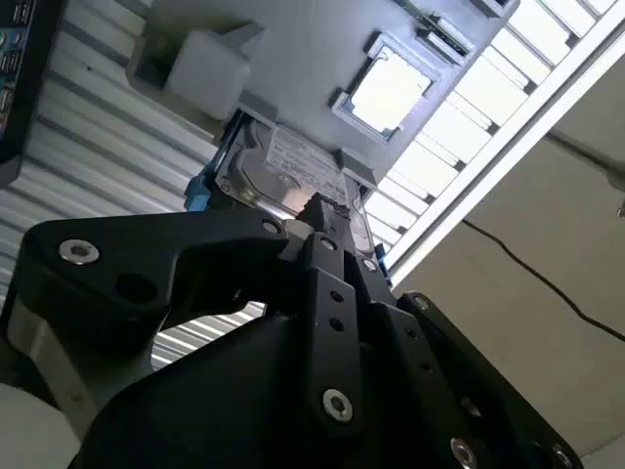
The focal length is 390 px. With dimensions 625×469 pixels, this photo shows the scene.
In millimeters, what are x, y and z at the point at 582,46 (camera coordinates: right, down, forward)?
(206, -141, 290)

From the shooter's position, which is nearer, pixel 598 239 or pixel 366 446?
pixel 366 446

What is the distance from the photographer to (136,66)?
0.866 feet

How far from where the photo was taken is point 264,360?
78 millimetres

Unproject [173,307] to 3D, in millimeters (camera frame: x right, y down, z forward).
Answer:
(-33, 18, 93)

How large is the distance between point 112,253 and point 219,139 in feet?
0.857

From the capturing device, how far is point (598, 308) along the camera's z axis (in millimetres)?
1400

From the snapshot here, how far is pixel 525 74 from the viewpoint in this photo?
301 millimetres

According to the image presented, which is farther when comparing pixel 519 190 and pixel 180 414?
pixel 519 190

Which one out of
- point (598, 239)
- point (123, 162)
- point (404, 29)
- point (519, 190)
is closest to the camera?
point (404, 29)

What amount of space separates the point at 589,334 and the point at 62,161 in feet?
5.706

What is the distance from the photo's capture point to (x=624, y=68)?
3.206ft

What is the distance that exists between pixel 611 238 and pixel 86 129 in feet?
4.882

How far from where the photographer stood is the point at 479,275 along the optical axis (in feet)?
4.278

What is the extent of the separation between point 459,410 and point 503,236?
1302mm

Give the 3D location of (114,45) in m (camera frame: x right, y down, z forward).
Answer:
(-0.146, -0.140, 0.286)

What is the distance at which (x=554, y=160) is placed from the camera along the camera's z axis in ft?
3.604

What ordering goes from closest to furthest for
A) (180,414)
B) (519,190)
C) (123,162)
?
(180,414) < (123,162) < (519,190)

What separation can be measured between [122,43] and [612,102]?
3.955 ft

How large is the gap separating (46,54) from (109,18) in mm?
57

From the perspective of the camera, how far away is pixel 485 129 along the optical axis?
326mm

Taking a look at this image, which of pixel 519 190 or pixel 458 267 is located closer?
pixel 519 190

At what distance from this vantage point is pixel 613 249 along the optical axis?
1260 mm
